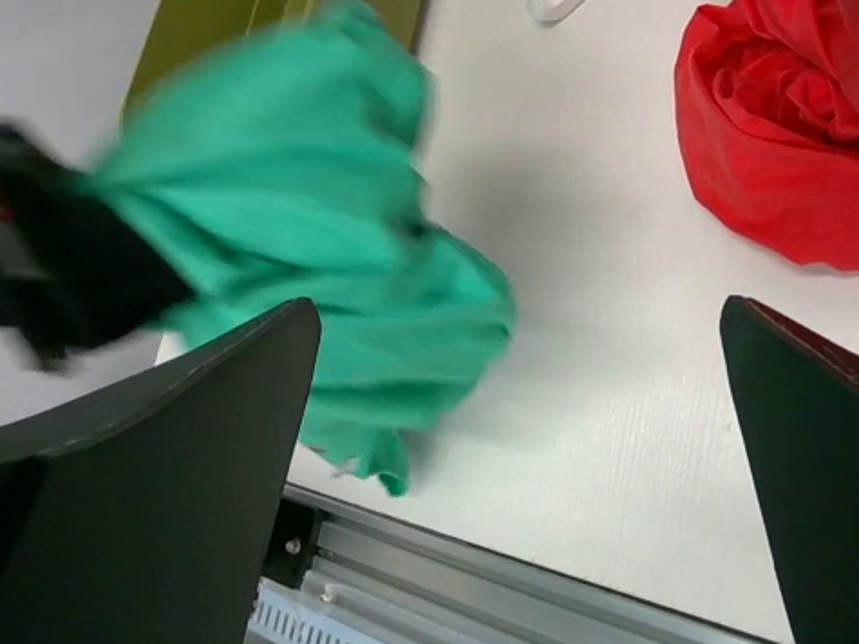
Horizontal move in the image needed to bring the red cloth at pixel (780, 67) to the teal garment at pixel (264, 172): left.
toward the red cloth at pixel (780, 67), the camera-relative depth direction for the teal garment at pixel (264, 172): farther
Along the image's vertical axis, the teal garment at pixel (264, 172) is displaced from the red cloth at pixel (780, 67) in this direction: down.
